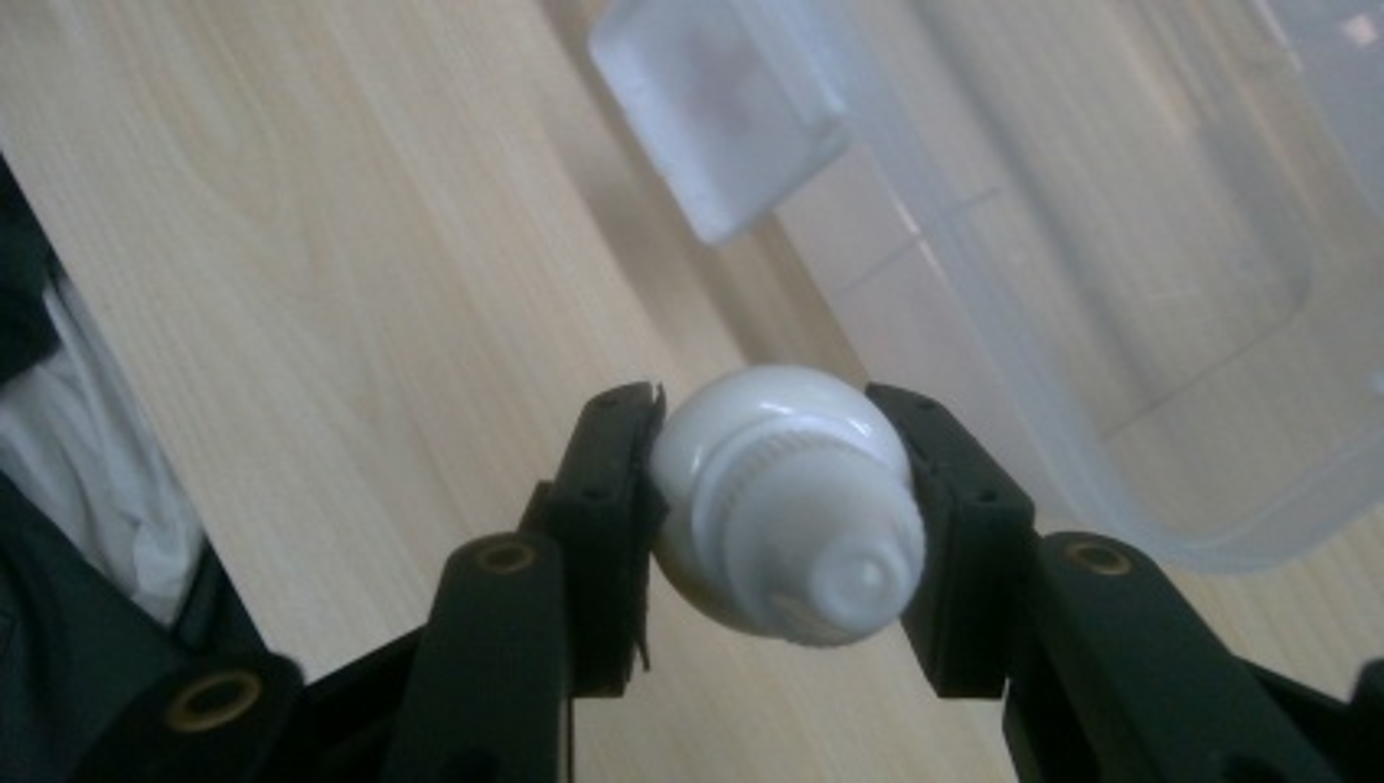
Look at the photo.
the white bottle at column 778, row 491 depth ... 73 millimeters
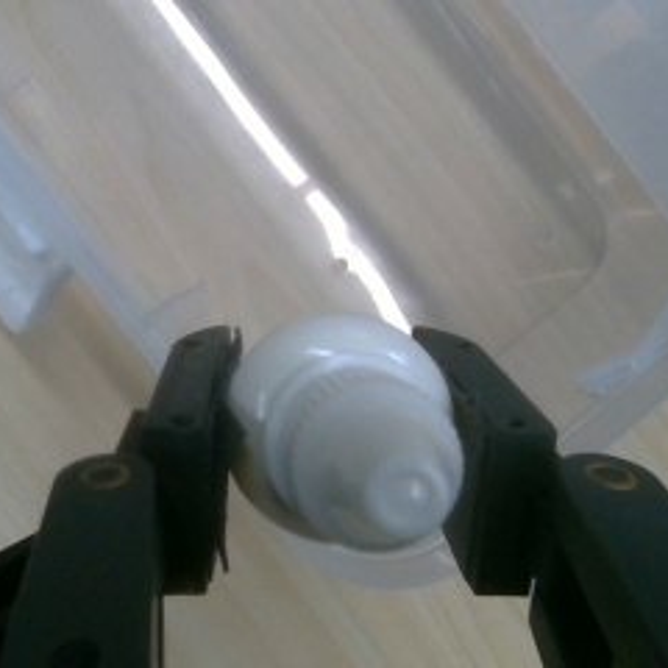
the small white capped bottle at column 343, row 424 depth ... 74 millimeters
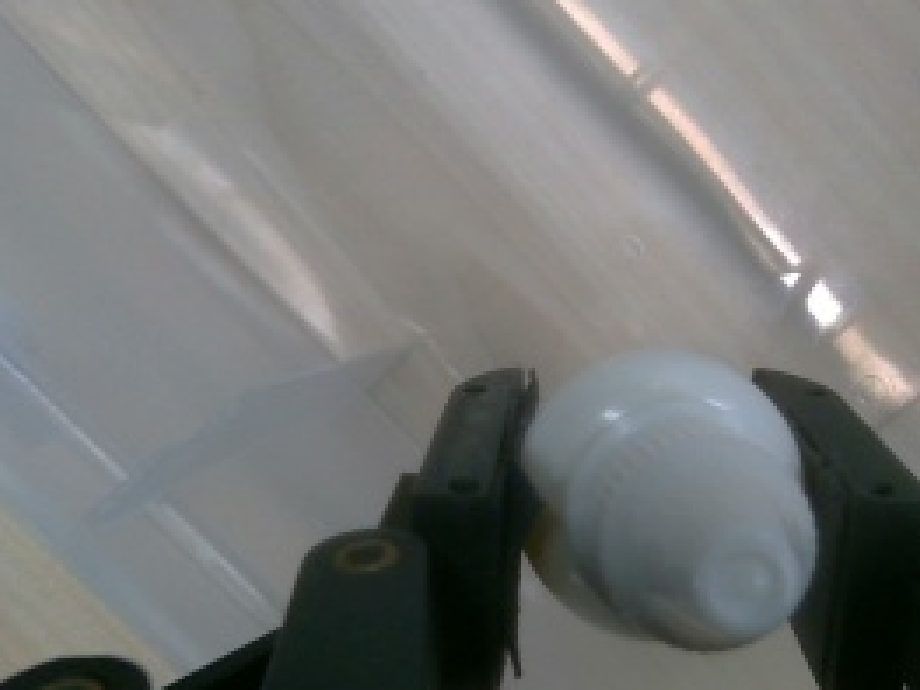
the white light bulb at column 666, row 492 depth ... 74 millimeters
